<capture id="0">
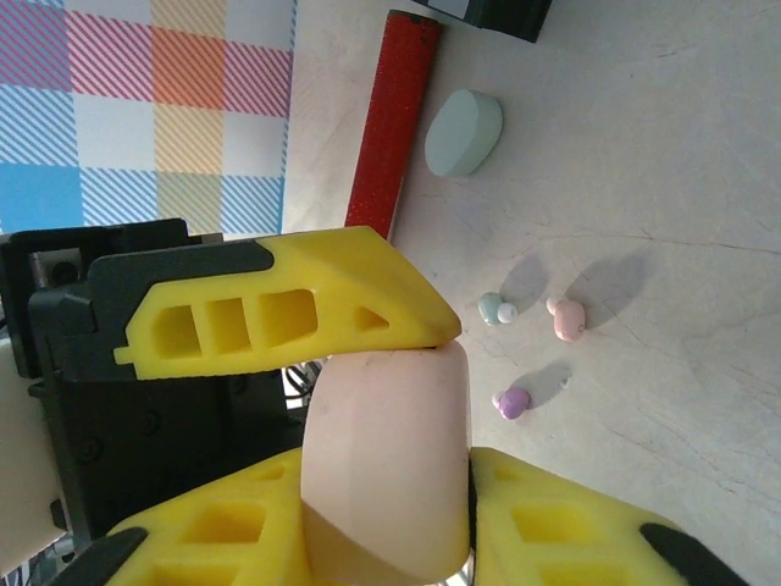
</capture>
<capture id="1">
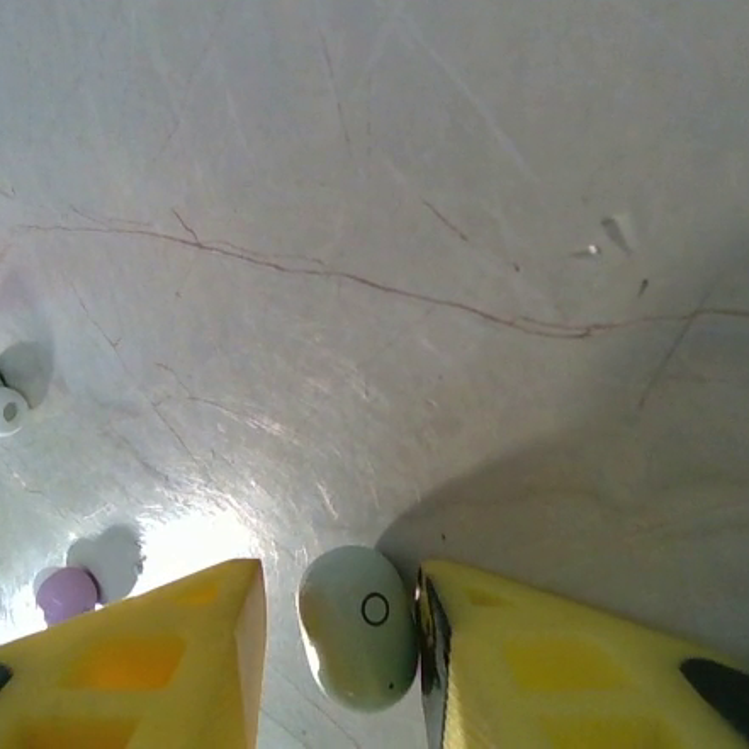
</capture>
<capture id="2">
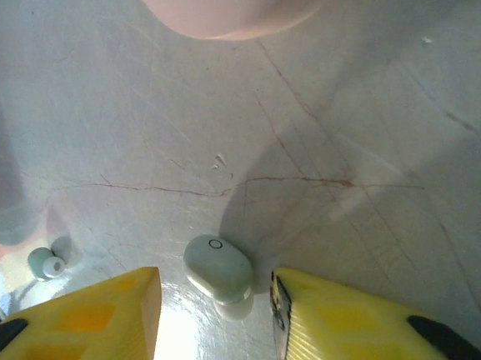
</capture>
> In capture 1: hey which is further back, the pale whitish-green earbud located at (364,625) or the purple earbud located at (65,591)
the purple earbud
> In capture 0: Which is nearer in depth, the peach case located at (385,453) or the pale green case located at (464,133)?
the peach case
